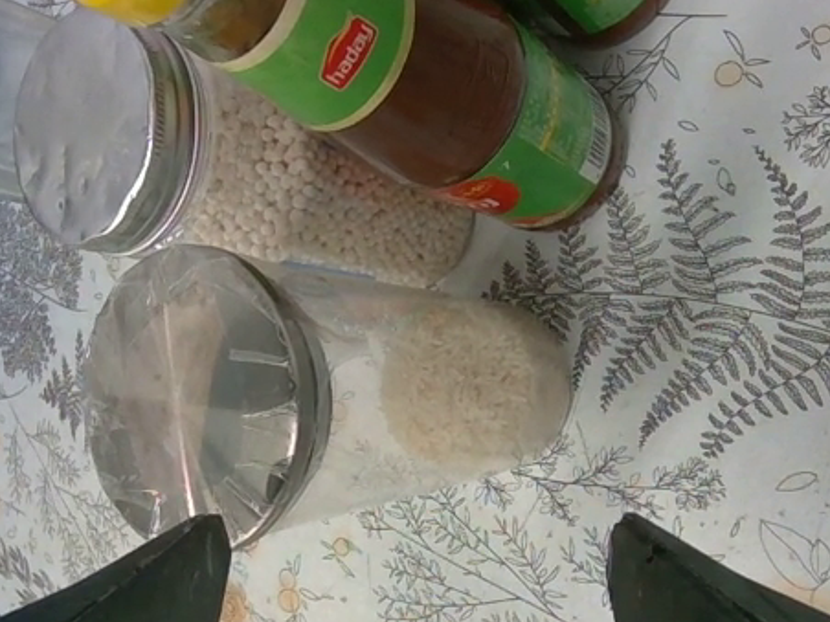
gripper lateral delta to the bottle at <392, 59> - Left 0.2 inches
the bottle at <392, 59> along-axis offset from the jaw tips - 3.4 inches
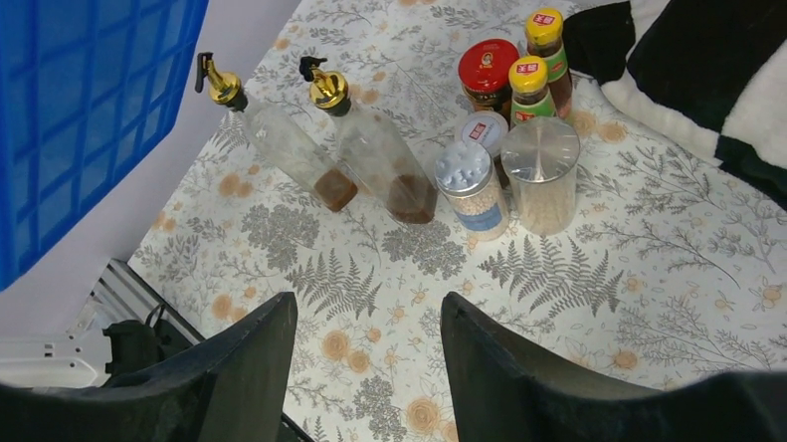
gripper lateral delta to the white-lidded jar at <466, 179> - Right 3.7 inches
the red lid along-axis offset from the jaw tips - 14.8 inches
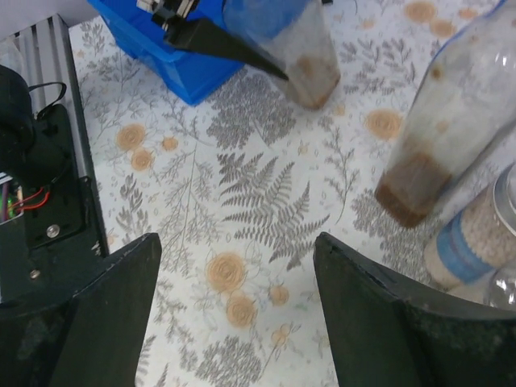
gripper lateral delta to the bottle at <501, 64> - Right 5.1 inches
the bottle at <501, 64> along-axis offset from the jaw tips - 3.0 inches
